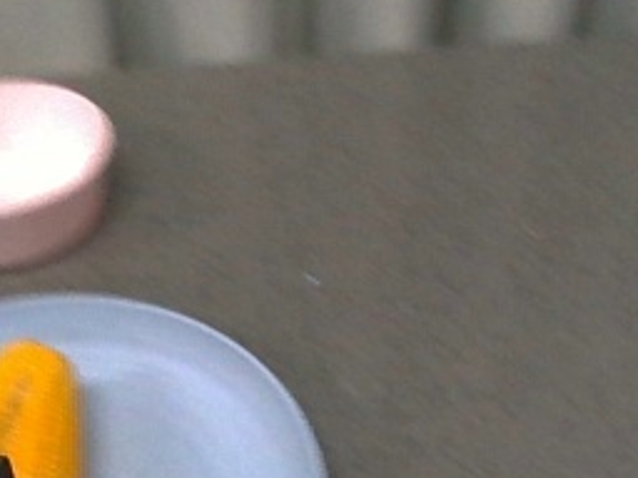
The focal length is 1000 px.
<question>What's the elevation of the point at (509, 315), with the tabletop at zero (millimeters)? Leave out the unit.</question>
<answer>0</answer>
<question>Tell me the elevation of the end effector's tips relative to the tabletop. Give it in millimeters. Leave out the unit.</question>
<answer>252</answer>
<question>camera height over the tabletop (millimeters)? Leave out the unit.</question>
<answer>334</answer>
